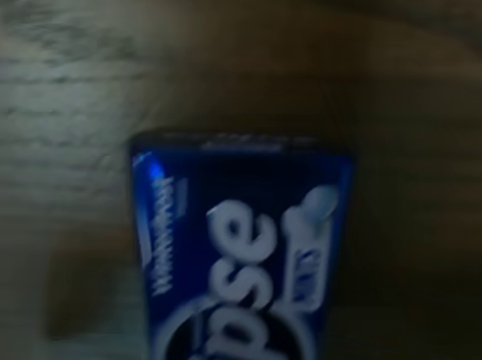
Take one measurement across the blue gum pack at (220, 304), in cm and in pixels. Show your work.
Real size ≈ 3.1 cm
Endpoints: (147, 304), (326, 304)
Apparent size = 326 - 147 = 179 px
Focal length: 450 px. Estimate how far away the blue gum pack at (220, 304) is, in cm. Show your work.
Depth = focal length · real size / apparent size = 450 · 3.1 / 179 = 7.8 cm
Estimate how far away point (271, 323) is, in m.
0.08
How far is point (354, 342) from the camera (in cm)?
10.9
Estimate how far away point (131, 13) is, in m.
0.09
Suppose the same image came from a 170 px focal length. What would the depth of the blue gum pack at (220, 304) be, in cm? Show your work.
Depth = focal length · real size / apparent size = 170 · 3.1 / 179 = 2.9 cm
